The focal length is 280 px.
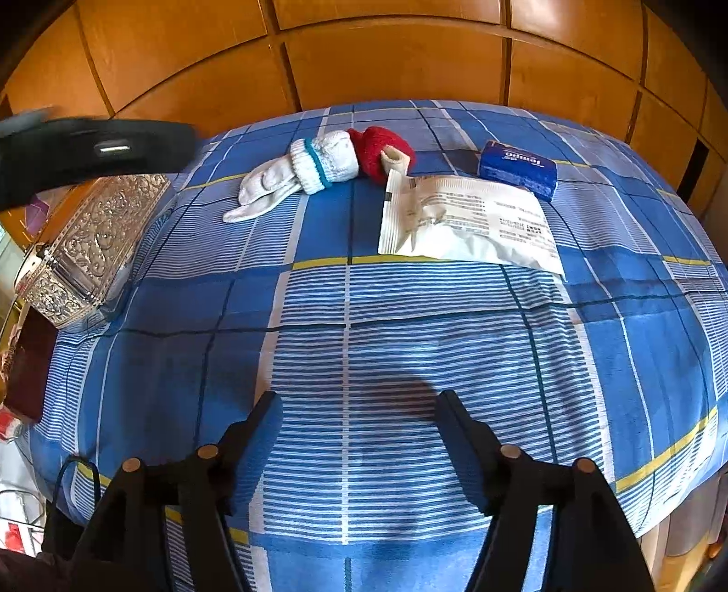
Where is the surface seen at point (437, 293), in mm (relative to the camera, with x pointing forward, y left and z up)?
(154, -41, 2)

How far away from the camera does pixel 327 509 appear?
9.3 cm

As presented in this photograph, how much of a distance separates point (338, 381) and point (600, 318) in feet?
0.535

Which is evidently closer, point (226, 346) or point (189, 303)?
point (226, 346)

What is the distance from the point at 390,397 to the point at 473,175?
0.215 meters

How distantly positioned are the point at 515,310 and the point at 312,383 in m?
0.114

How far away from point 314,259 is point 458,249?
9.0cm

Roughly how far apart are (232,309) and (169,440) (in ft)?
0.289

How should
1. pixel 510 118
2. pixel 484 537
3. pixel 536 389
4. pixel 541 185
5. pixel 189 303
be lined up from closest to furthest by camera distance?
pixel 484 537, pixel 536 389, pixel 189 303, pixel 541 185, pixel 510 118

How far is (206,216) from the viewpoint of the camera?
0.235m

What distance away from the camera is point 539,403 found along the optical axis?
10.9 cm

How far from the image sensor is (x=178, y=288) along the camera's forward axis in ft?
0.581

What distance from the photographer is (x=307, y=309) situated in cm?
15.5

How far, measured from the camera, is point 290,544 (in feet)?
0.273

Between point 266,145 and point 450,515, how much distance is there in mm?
410

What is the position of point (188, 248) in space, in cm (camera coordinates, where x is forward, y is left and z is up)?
(20.7, 14.9, 4.4)

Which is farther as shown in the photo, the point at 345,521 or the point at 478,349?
the point at 478,349

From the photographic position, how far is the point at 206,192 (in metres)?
0.266

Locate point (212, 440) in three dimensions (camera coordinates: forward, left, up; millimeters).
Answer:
(112, 76, -70)

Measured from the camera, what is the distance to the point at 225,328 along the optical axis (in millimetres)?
151

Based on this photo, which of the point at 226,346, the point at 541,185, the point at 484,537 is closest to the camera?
the point at 484,537

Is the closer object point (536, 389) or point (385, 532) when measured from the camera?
point (385, 532)

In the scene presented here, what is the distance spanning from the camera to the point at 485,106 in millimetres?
369
